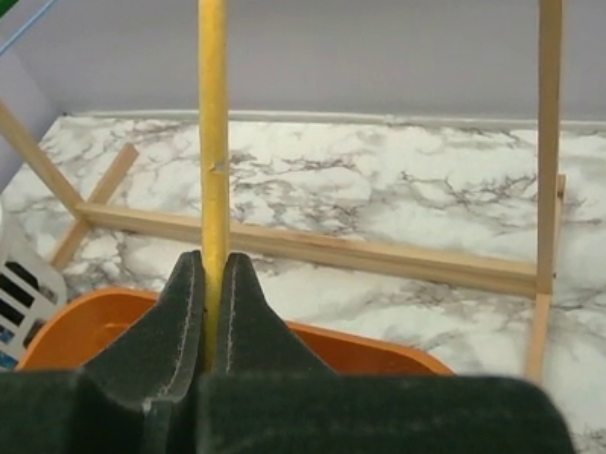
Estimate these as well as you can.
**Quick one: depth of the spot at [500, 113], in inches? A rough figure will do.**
30 in

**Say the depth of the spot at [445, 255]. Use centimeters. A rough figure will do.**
62 cm

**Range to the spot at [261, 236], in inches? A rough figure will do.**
27 in

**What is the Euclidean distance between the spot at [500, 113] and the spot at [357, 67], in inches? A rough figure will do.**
7 in

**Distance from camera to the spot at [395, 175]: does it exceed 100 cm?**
No

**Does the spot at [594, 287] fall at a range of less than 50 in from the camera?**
Yes

